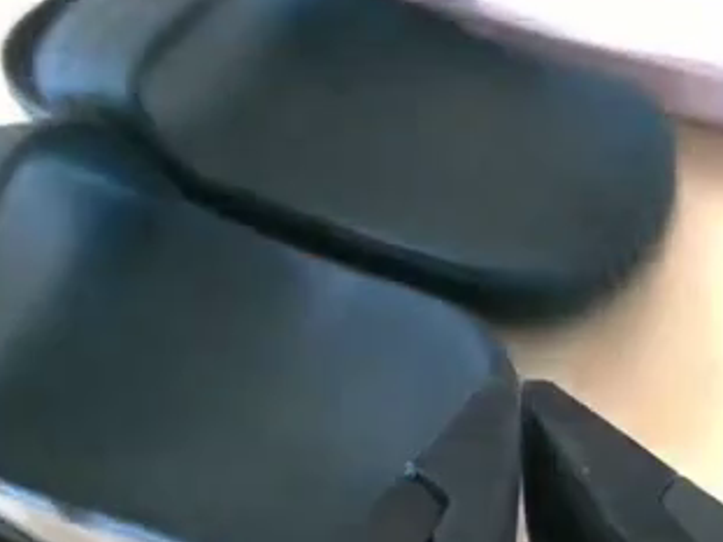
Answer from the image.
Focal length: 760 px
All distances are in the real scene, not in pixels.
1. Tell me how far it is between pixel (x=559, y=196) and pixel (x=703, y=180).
55 millimetres
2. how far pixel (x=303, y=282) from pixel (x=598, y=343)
79 millimetres
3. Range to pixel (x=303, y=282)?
199 millimetres
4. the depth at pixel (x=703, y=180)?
211 millimetres
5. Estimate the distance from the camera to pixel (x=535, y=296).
180 millimetres
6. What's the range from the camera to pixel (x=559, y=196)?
190 millimetres
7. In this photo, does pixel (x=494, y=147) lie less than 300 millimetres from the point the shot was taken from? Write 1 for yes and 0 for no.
1
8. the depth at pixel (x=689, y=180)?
213 millimetres
